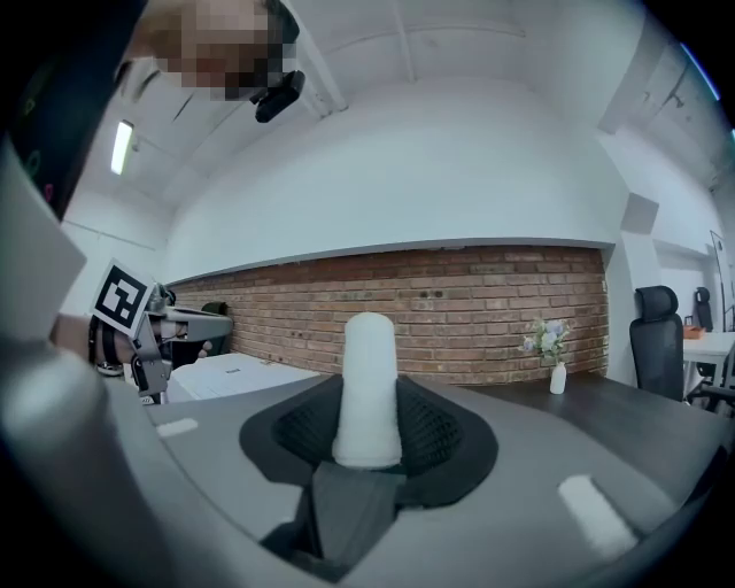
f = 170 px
pixel x=240, y=370 or pixel x=518, y=288 nearer to camera -> Comparing how far pixel x=240, y=370 and pixel x=518, y=288 are from the camera, the nearer is pixel x=518, y=288.
Taking 600 millimetres as the threshold, is pixel x=439, y=289 beyond it from the camera? -> yep
Is pixel x=412, y=330 less than 400 millimetres out from the lens? -> nope
Depth to pixel x=237, y=369, please. Roughly is fine. -> In camera coordinates, pixel x=237, y=369 has a depth of 783 millimetres.
How far apart, point to point, are pixel x=412, y=330 and pixel x=240, y=370? Roughly is fine. -> The distance of pixel x=412, y=330 from pixel x=240, y=370 is about 953 millimetres.
Give me the direct distance from pixel x=237, y=369 to pixel x=420, y=369. Roughly is fine. -> Measured point to point, pixel x=237, y=369 and pixel x=420, y=369 are 988 millimetres apart.
